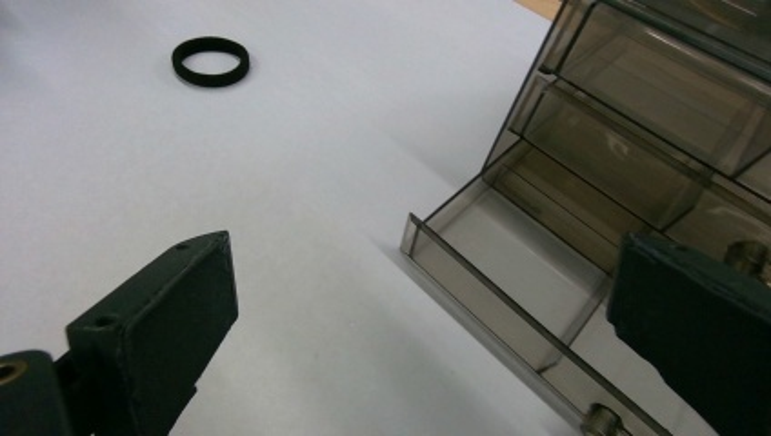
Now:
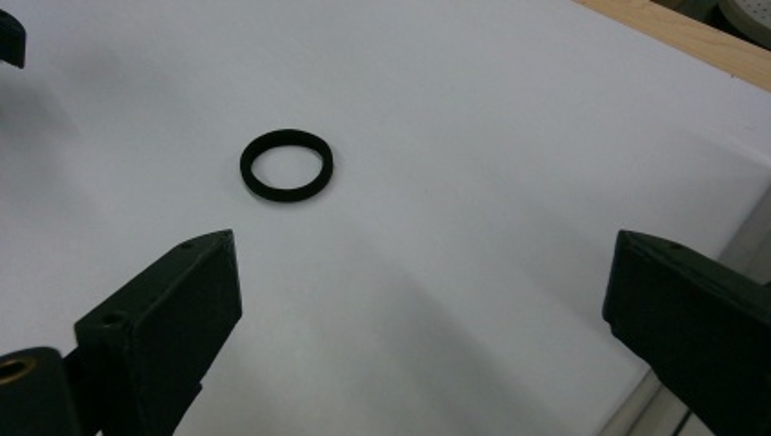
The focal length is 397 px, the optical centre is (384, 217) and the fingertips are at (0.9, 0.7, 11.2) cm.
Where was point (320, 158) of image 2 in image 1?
[238, 58]
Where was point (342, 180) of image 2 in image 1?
[257, 76]
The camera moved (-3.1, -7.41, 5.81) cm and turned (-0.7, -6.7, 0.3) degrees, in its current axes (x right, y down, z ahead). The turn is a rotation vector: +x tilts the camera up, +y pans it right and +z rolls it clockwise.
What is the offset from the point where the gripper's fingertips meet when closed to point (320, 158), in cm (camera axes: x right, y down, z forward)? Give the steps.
Same point in image 1: (238, 58)
Lens distortion: small
Corrected for the turn = (238, 58) rotated by (0.7, 6.7, -0.3) degrees = (287, 59)
Parallax in y = 59 − 158 = -99 px
Pixels from centre = 59 − 217 = -158 px
Depth = (focal length × move down − pixels from centre × move ahead) / parallax = (397 × (-7.41) − (-158) × 5.81) / (-99) = (-2941.77 − (-917.98)) / (-99) = -2023.79 / (-99) = 20.4 cm
Right of the camera = (x − centre x) × depth / focal length = (320 − 384) × 20.4 / 397 = -3.3 cm
Down from the camera = (y − centre y) × depth / focal length = (158 − 217) × 20.4 / 397 = -3.0 cm
From the fingertips = (right, down, depth) − fingertips = (-3.3, -3.0, 20.4) − (0.9, 0.7, 11.2) = (-4.2, -3.7, 9.2) cm
Is that point where the fingertips would close? no
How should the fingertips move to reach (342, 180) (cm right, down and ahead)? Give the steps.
Same point in image 1: (257, 76)
Lens distortion: small
Corrected for the turn = (257, 76) rotated by (0.7, 6.7, -0.3) degrees = (305, 75)
Parallax in y = 75 − 180 = -105 px
Pixels from centre = 75 − 217 = -142 px
Depth = (focal length × move down − pixels from centre × move ahead) / parallax = (397 × (-7.41) − (-142) × 5.81) / (-105) = (-2941.77 − (-825.02)) / (-105) = -2116.75 / (-105) = 20.2 cm
Right of the camera = (x − centre x) × depth / focal length = (342 − 384) × 20.2 / 397 = -2.1 cm
Down from the camera = (y − centre y) × depth / focal length = (180 − 217) × 20.2 / 397 = -1.9 cm
From the fingertips = (right, down, depth) − fingertips = (-2.1, -1.9, 20.2) − (0.9, 0.7, 11.2) = (-3.0, -2.6, 9.0) cm
Is that point where the fingertips would close? no
